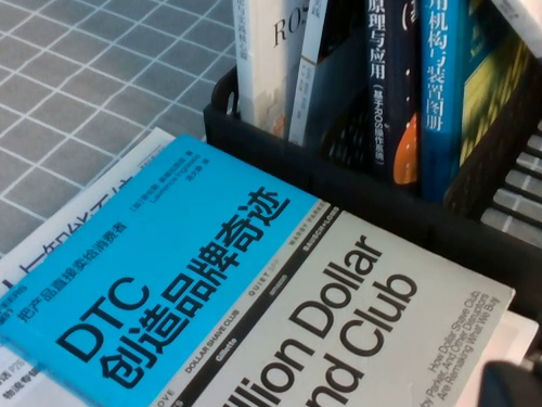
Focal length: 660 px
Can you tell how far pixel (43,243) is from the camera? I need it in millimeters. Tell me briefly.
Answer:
Measured from the camera, pixel (43,243) is 420 mm away.
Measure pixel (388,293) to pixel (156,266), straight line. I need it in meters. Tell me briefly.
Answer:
The straight-line distance between pixel (388,293) and pixel (156,266) is 0.133 m.
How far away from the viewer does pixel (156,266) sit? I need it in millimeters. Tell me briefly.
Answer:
Pixel (156,266) appears at a camera distance of 378 mm.
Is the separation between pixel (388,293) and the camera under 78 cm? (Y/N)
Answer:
Y
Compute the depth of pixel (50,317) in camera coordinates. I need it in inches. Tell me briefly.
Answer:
The depth of pixel (50,317) is 14.0 in.
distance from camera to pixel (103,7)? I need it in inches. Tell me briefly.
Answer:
The depth of pixel (103,7) is 26.4 in.
